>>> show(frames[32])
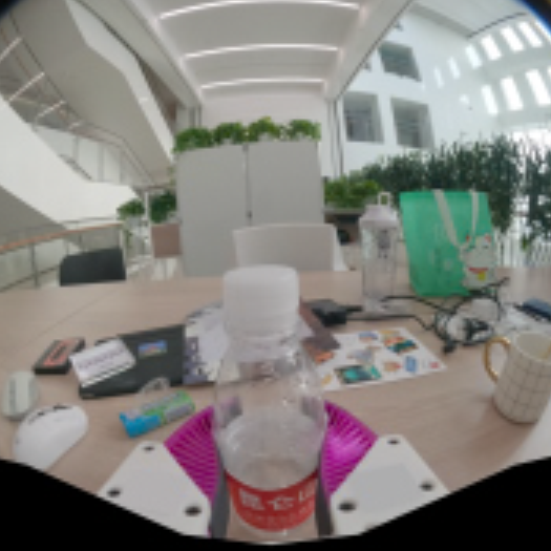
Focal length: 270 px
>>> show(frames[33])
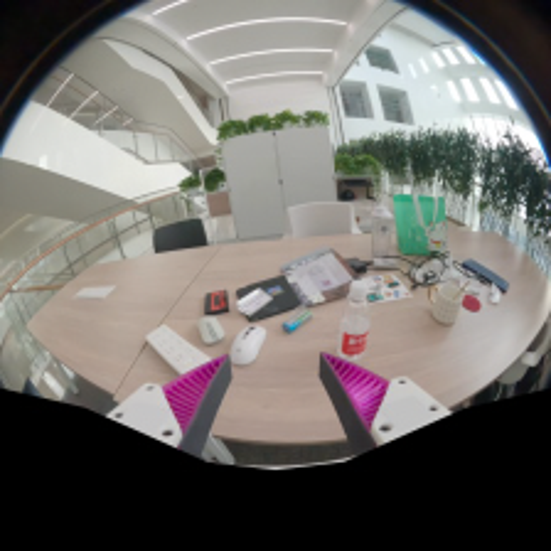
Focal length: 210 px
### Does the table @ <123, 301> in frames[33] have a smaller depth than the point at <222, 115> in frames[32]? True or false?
true

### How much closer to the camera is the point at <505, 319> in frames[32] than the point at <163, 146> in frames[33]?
374 cm

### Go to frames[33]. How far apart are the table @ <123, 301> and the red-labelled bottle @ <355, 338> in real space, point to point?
83 cm

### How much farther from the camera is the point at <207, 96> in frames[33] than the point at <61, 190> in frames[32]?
238 cm

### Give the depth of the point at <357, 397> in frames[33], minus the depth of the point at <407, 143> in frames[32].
-478 cm

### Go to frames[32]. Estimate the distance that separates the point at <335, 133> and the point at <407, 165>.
256 cm

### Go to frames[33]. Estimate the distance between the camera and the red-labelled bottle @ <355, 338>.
39 cm

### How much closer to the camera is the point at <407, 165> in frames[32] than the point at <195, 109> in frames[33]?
72 cm

